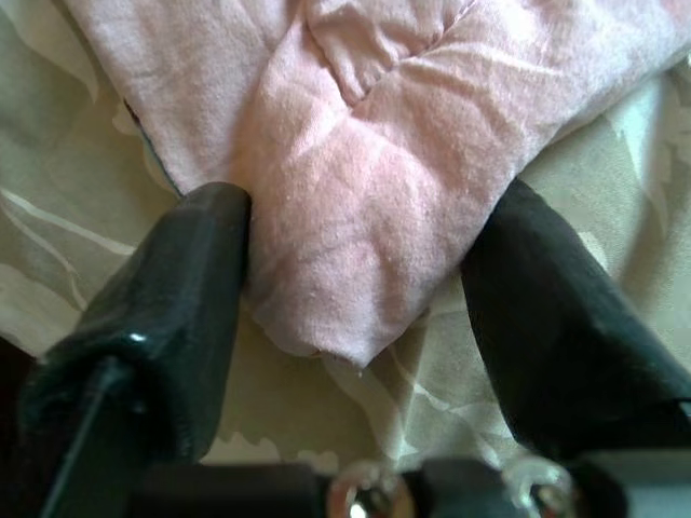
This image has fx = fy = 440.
* **depth of the surface at (166, 226):** 7.2cm.
* **camera depth of the surface at (429, 341):** 10.0cm.
* **depth to the surface at (292, 222):** 7.8cm.
* **depth to the surface at (432, 272):** 7.7cm.
* **lens-to-surface at (612, 82) distance:** 7.9cm.
* **the surface at (636, 207) camera distance:** 9.8cm.
* **the surface at (320, 212) distance from lens:** 7.6cm.
